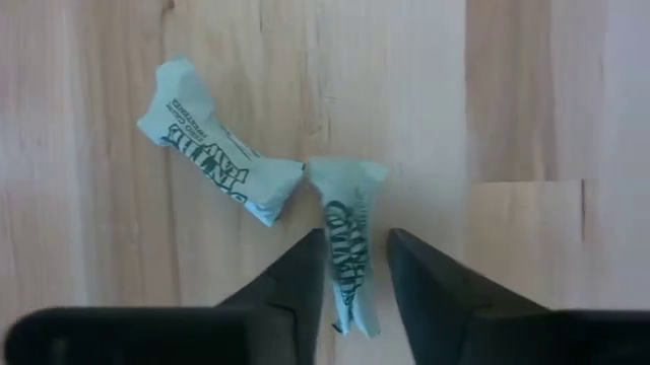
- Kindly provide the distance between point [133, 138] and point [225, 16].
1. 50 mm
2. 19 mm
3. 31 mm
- 1
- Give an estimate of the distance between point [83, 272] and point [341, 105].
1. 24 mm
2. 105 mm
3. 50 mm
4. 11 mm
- 2
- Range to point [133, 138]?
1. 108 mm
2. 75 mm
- 1
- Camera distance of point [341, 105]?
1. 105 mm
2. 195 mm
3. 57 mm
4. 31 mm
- 1
